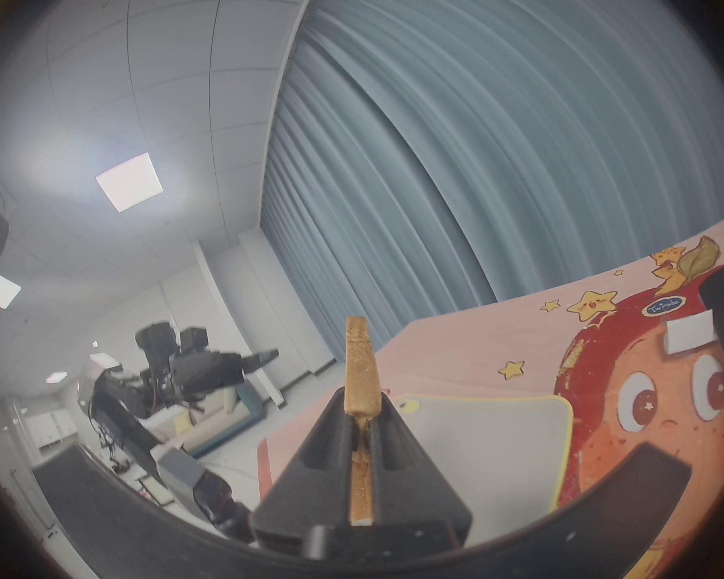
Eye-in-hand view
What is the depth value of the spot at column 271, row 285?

349 centimetres

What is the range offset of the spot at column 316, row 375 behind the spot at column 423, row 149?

262 centimetres

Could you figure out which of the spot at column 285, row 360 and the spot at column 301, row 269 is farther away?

the spot at column 285, row 360

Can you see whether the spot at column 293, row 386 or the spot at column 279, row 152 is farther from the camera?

the spot at column 293, row 386

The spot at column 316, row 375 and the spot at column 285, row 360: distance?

60 centimetres

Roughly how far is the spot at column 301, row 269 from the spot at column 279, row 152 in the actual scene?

151 centimetres

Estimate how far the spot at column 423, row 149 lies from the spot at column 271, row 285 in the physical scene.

333 centimetres

